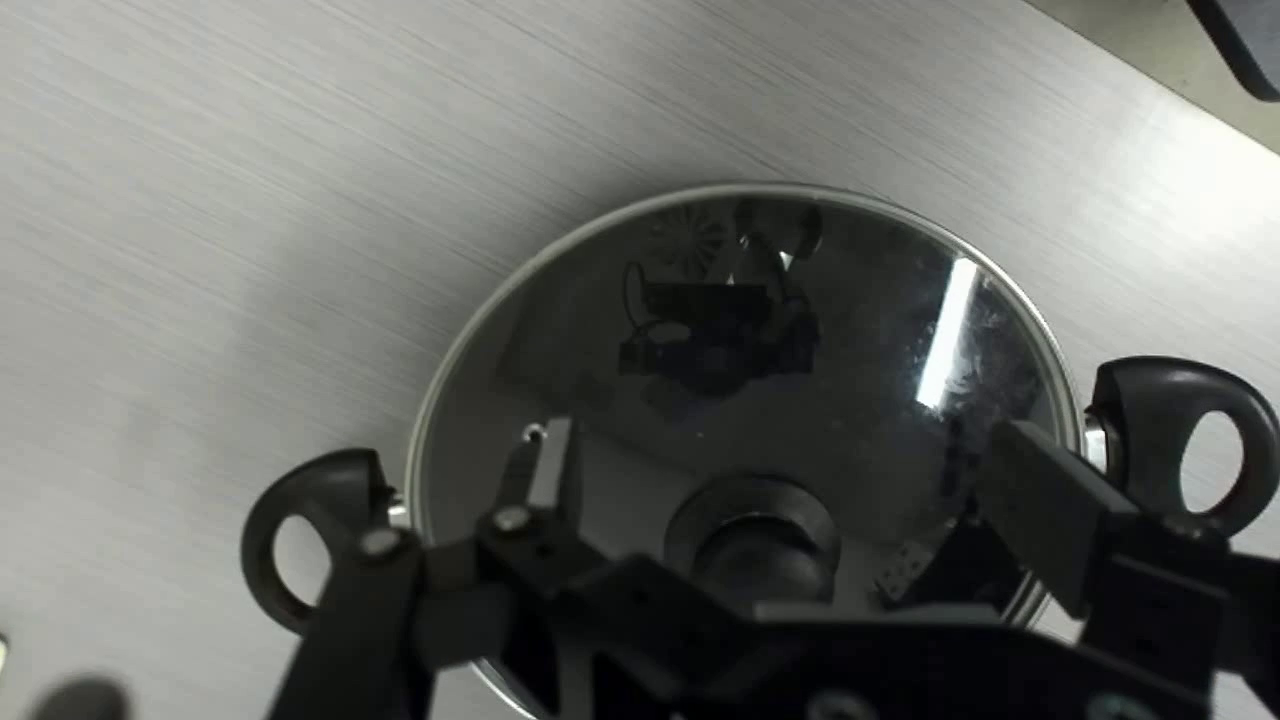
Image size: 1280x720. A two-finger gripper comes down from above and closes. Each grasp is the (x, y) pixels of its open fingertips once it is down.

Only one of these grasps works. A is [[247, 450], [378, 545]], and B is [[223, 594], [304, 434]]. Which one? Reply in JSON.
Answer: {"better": "A", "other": "slips"}

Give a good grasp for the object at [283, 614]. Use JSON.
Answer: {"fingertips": [[263, 456], [364, 537]]}

